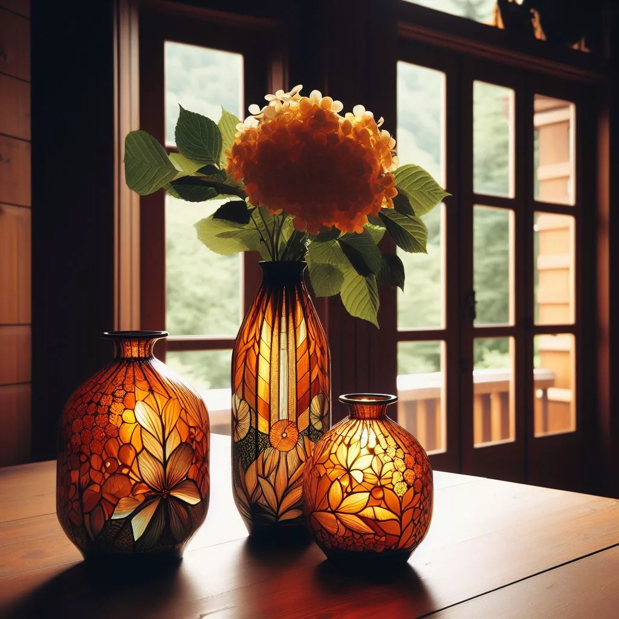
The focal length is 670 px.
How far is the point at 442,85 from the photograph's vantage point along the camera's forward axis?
2.53 m

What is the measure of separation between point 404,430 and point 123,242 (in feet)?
4.10

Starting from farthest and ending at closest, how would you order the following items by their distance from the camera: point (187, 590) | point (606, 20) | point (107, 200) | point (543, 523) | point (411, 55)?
point (606, 20), point (411, 55), point (107, 200), point (543, 523), point (187, 590)

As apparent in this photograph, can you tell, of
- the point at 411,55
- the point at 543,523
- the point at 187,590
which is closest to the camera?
the point at 187,590

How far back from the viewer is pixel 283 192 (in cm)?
61

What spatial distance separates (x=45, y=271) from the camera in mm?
1677

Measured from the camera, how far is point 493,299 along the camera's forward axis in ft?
8.90

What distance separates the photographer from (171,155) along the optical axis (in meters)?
0.70

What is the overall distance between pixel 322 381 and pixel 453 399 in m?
1.97

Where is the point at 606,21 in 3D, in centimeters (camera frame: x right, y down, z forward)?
(128, -124, 290)

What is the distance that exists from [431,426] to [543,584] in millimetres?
1986

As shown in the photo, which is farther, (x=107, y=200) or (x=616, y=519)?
(x=107, y=200)

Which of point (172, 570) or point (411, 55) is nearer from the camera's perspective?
point (172, 570)

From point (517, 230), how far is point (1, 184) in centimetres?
196

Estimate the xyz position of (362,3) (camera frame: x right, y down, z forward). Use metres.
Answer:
(0.17, -0.95, 2.10)

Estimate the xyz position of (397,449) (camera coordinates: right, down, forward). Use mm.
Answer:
(78, 124, 597)

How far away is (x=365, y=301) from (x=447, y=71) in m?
2.06

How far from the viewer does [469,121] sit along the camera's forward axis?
2580 mm

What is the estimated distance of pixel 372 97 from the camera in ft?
7.07

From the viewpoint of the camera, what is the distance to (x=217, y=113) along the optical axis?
205cm

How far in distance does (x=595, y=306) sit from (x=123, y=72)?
2266 millimetres

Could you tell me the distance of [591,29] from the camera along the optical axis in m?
2.90
